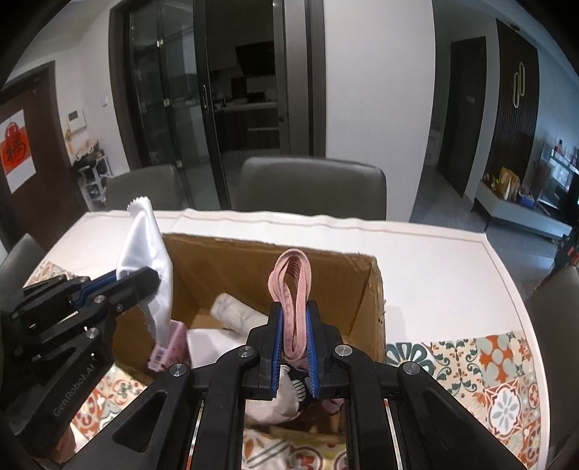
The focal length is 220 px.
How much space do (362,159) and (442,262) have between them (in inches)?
36.92

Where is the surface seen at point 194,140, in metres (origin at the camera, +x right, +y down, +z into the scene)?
(-0.695, -0.765, 1.333)

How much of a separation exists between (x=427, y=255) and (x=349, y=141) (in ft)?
3.01

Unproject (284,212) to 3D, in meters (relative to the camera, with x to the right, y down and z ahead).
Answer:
(-0.020, -0.089, 0.535)

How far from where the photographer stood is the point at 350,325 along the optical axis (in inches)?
9.88

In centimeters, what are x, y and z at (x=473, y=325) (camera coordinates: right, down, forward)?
(29.5, 12.5, 25.9)

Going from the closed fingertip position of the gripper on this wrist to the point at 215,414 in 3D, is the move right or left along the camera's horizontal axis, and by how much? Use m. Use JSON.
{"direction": "left", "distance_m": 0.022}

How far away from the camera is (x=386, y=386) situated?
61 millimetres

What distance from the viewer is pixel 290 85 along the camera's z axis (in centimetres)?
108.4

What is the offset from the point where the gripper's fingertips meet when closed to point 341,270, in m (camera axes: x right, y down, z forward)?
(0.042, -0.017, 0.065)

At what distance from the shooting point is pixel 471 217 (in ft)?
5.70

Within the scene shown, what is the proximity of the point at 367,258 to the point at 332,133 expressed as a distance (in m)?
1.10

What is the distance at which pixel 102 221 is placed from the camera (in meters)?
0.57

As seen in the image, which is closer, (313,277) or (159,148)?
(313,277)

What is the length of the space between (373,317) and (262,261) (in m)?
0.11

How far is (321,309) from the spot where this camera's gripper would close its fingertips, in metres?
0.12

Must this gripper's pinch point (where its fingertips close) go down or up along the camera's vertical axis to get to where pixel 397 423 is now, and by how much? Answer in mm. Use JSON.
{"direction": "down", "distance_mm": 22}

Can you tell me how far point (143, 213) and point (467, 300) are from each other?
460 millimetres

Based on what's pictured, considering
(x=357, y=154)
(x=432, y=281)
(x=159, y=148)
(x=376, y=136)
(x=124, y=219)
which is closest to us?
(x=432, y=281)

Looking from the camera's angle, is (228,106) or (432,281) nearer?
(432,281)

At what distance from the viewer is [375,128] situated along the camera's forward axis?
39.38 inches

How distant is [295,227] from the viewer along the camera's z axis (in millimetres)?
472

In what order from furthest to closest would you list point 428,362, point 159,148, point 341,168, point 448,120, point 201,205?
point 448,120 > point 201,205 > point 159,148 > point 341,168 > point 428,362

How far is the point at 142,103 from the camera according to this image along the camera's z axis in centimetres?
111.7

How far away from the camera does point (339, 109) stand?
974mm

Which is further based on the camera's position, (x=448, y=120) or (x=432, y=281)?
(x=448, y=120)

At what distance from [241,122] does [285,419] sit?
338.9cm
